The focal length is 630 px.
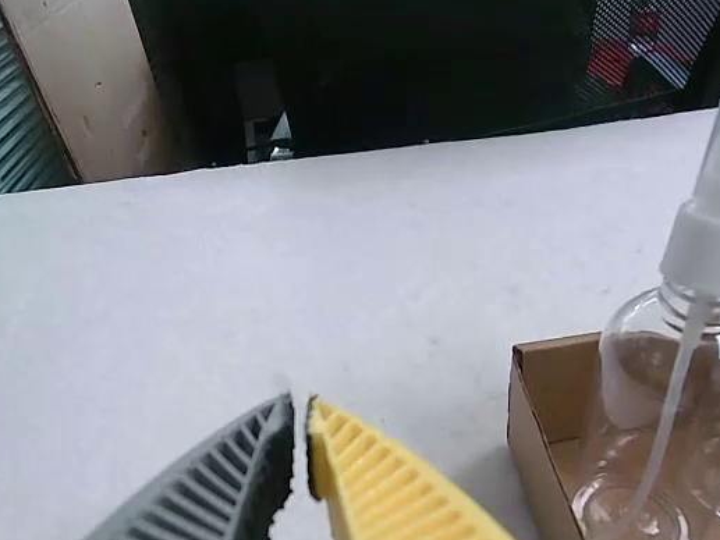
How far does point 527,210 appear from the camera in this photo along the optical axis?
384mm

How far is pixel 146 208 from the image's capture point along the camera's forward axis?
0.444 metres

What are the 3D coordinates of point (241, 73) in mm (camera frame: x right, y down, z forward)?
(-294, -488, 1562)

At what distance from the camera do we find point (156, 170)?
1.287 meters

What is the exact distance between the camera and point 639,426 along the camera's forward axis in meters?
0.182

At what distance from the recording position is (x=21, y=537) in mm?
249

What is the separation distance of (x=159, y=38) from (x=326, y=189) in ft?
3.570

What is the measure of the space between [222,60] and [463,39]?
3.582 ft

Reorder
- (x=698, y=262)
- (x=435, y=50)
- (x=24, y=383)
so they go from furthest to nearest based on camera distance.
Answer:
(x=435, y=50) → (x=24, y=383) → (x=698, y=262)

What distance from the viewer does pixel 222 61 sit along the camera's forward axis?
5.048ft

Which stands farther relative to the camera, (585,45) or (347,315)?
(585,45)

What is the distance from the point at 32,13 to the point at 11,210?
0.578 m

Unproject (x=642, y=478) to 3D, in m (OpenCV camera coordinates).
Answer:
(0.087, 0.064, 0.196)

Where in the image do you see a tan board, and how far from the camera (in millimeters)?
[63,61], 969 millimeters

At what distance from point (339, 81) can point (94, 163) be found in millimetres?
599

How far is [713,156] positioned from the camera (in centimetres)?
13.7

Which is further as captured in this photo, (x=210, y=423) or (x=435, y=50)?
(x=435, y=50)

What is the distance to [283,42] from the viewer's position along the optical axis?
59.2 centimetres
